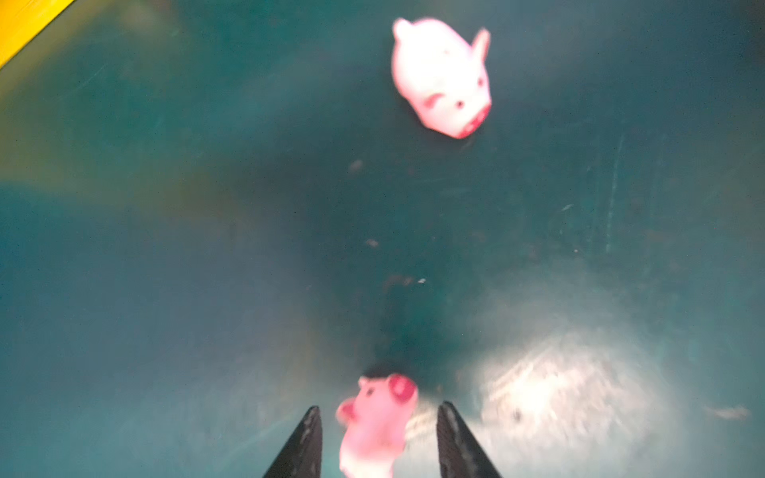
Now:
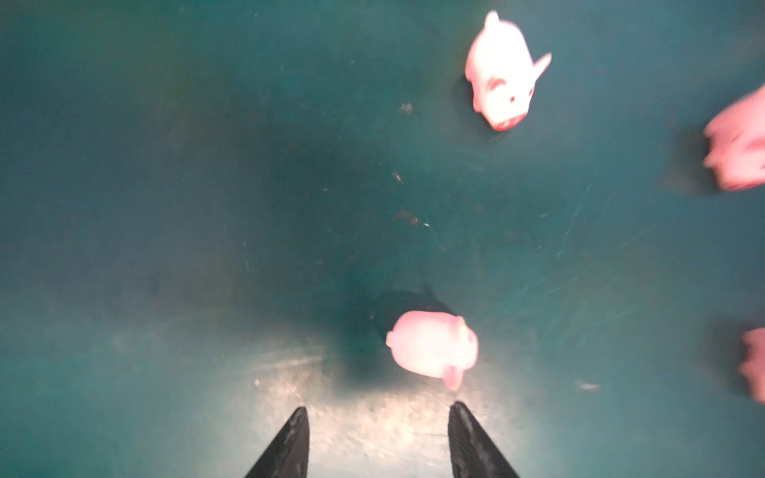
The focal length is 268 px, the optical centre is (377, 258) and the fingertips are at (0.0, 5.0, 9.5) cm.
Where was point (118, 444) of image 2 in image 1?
out of view
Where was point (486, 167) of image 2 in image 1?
[468, 185]
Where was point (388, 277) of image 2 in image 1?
[403, 353]
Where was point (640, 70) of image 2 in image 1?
out of view
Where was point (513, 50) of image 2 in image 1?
[440, 46]
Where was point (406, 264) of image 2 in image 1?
[415, 334]
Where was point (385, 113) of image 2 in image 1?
[336, 183]
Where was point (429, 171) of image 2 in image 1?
[404, 221]
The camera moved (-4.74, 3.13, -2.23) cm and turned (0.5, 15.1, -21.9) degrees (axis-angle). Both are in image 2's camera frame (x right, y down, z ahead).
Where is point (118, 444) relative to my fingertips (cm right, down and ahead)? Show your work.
Same point in image 1: out of view, so can't triangulate
Depth by eye ≈ 14.6 cm
Right of the camera ≈ -14.2 cm
Down from the camera ≈ 9.5 cm
Offset = (right, down, depth) - fingertips = (-14.2, 9.5, 14.6) - (0.0, 5.0, 9.5) = (-14.2, 4.5, 5.1) cm
Between the fingers? no
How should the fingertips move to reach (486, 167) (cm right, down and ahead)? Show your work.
Same point in image 1: (468, 185)
Lens distortion: small
With the camera's turn undone = (468, 185) rotated by (-0.5, -15.1, 21.9) degrees = (414, 216)
Parallax in x = 414 - 486 = -72 px
Pixels from centre = 414 - 377 = 37 px
Depth = (focal length × move right - pixels from centre × move ahead) / parallax = (268 × (-4.74) - 37 × (-2.23)) / (-72) = (-1270.32 - (-82.51)) / (-72) = -1187.81 / (-72) = 16.5 cm
Right of the camera ≈ 6.7 cm
Down from the camera ≈ -5.2 cm
Offset = (right, down, depth) - fingertips = (6.7, -5.2, 16.5) - (0.0, 5.0, 9.5) = (6.7, -10.2, 7.0) cm
Between the fingers? no
